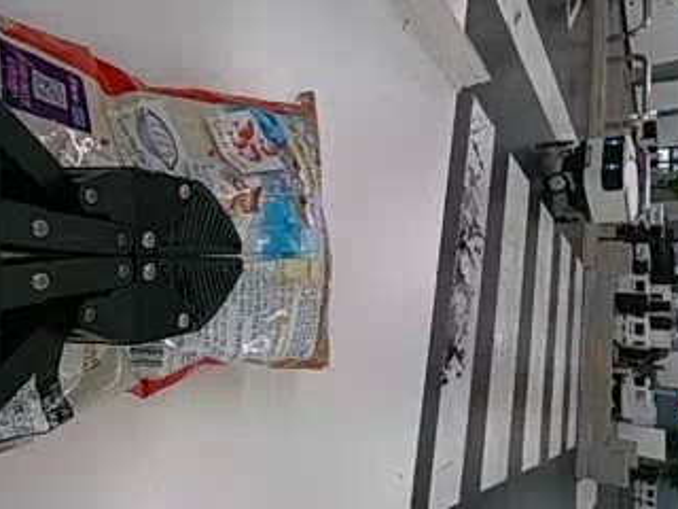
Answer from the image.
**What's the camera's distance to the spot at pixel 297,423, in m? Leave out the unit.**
0.34

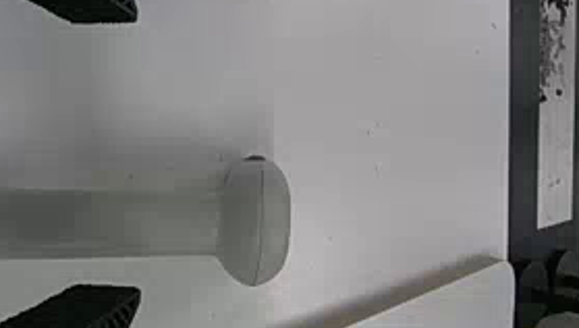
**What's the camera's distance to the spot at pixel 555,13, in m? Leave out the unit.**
2.15

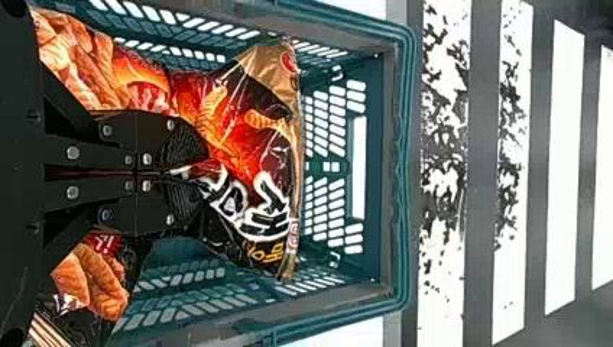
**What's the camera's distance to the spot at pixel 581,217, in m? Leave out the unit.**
2.70

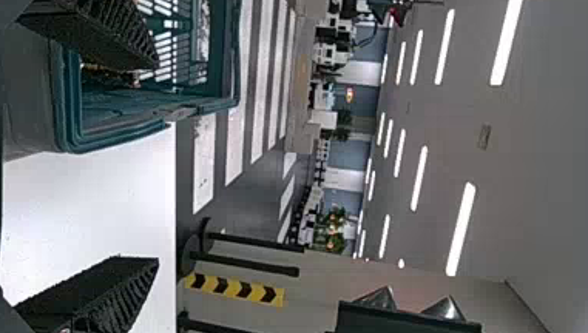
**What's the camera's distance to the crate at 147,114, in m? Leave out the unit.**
0.26

